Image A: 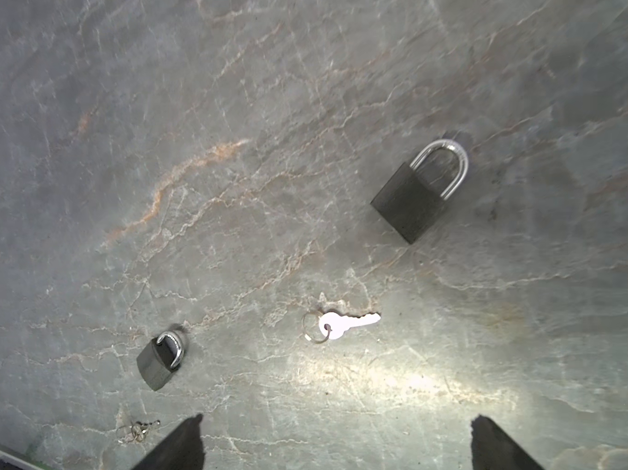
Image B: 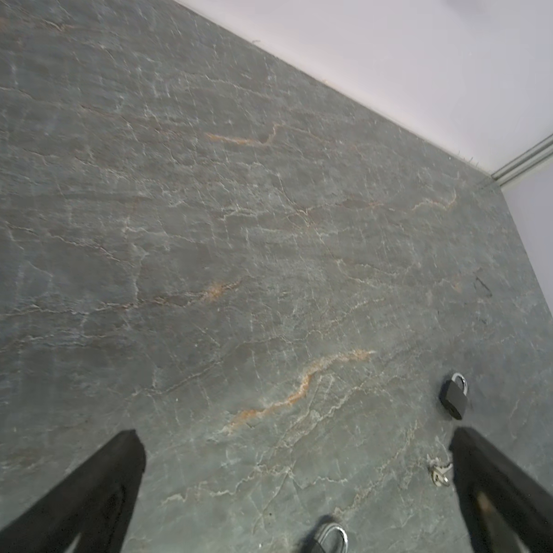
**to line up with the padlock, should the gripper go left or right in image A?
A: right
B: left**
A

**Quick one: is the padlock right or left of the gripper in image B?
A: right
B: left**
A

